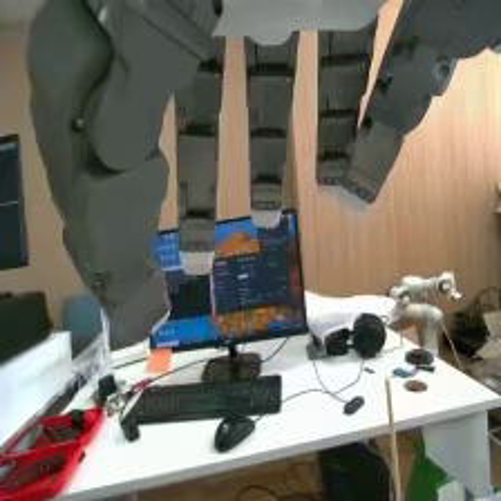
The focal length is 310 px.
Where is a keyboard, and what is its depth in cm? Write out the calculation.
Position in the image: (260, 394)
Endpoints: (134, 406), (281, 394)
Span in the image = sqrt((281 - 134)^2 + (406 - 394)^2) = 147 px
Physical span: about 43.8 cm
Distance from the camera = focal length * physical span / span in the image = 310 * 43.8 / 147 = 92.4 cm
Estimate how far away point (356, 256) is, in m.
2.664
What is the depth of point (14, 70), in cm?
254.1
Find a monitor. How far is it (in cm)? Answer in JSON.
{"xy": [253, 291], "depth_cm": 105.3}
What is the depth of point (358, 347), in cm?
101.5
